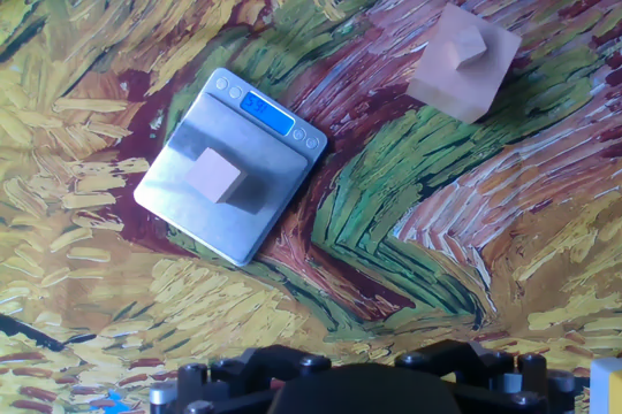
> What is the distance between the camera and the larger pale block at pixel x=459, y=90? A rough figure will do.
14 inches
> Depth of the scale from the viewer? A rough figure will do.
16 inches
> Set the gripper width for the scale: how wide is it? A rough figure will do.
4 inches
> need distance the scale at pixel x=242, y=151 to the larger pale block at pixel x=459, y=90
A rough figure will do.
7 inches
